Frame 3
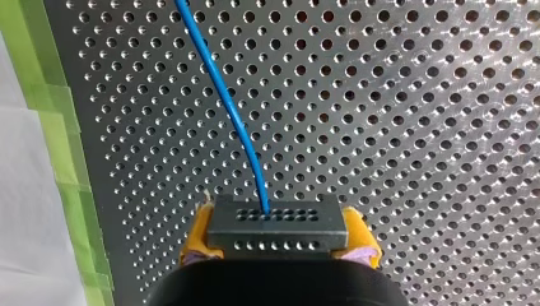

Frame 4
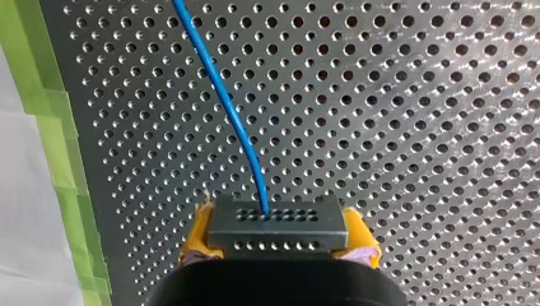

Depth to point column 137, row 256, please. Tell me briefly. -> 440 millimeters.
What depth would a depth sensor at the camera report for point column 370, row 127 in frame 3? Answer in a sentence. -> The depth is 322 millimeters.
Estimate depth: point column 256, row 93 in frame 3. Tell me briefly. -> About 330 millimeters from the camera.
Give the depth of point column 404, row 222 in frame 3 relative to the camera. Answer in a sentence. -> It's 365 millimeters away.
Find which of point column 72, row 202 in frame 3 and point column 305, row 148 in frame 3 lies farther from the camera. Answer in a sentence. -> Point column 72, row 202 in frame 3, it's more distant.
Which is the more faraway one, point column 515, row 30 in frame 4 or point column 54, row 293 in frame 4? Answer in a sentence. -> Point column 54, row 293 in frame 4 is more distant.
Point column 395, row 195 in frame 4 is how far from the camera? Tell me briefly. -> Roughly 352 millimeters.
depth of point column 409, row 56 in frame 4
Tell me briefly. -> 291 millimeters or so.
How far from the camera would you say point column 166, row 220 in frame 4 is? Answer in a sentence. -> The depth is 411 millimeters.
